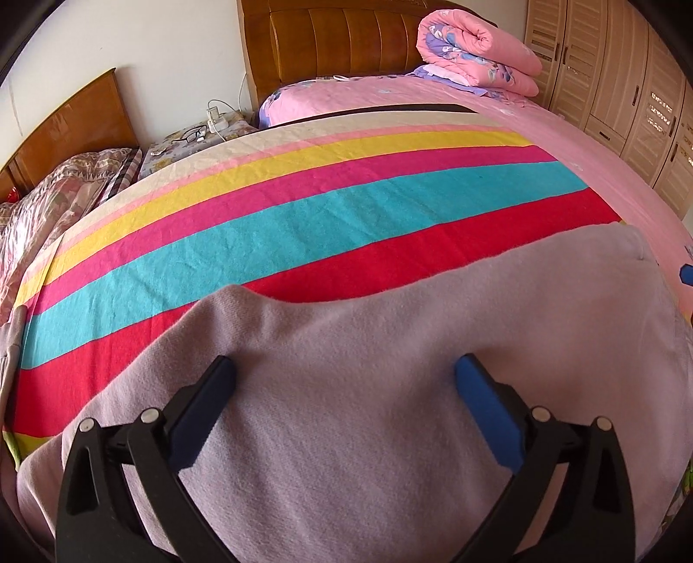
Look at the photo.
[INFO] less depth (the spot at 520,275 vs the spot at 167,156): The spot at 520,275.
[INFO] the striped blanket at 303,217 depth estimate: 18 cm.
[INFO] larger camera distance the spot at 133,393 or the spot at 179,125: The spot at 179,125.
